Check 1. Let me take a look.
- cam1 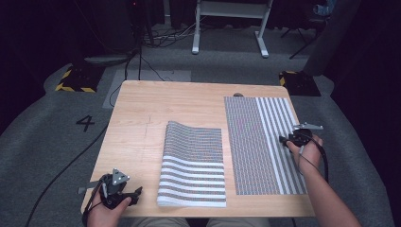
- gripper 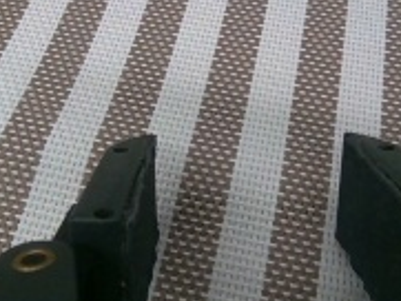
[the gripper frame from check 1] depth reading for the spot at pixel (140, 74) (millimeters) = 129
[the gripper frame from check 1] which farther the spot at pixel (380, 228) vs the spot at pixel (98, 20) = spot at pixel (98, 20)
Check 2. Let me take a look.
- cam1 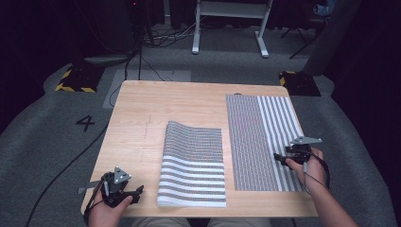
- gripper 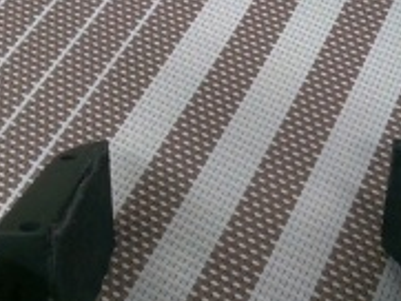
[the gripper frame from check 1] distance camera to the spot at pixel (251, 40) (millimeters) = 134
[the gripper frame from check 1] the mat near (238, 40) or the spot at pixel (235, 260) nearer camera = spot at pixel (235, 260)
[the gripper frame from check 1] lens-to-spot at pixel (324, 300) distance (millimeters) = 104
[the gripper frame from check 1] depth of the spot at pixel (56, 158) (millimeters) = 119
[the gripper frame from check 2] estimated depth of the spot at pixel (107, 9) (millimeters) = 133
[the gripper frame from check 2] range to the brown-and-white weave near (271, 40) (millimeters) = 130
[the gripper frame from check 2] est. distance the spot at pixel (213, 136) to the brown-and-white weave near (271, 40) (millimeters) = 32
